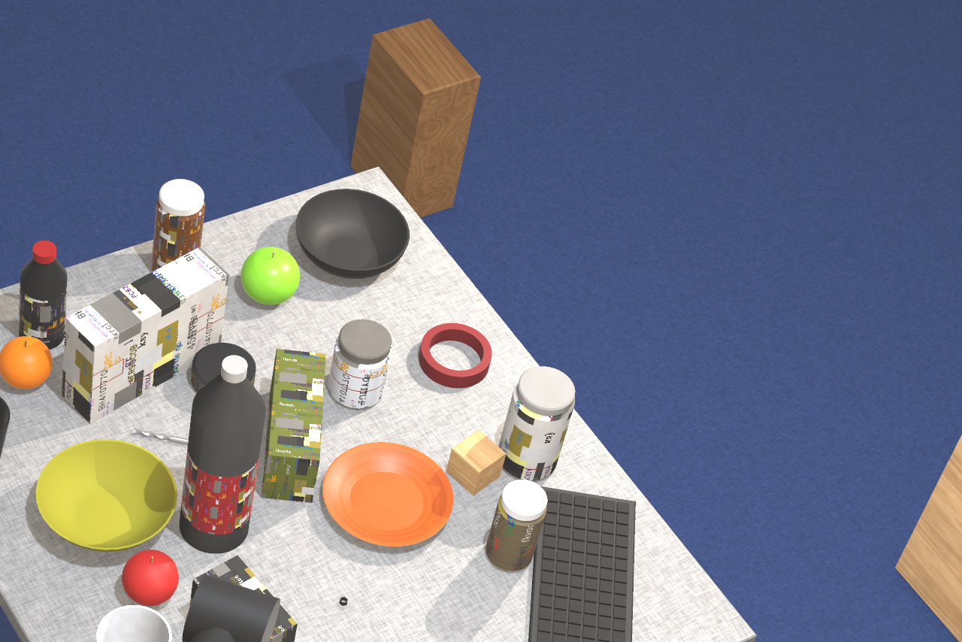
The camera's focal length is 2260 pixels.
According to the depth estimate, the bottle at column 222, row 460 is 2.7 m from the camera.
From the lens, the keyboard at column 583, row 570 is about 2.9 m away.
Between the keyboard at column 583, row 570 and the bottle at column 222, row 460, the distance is 0.5 m.
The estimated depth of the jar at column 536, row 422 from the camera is 2.9 m.
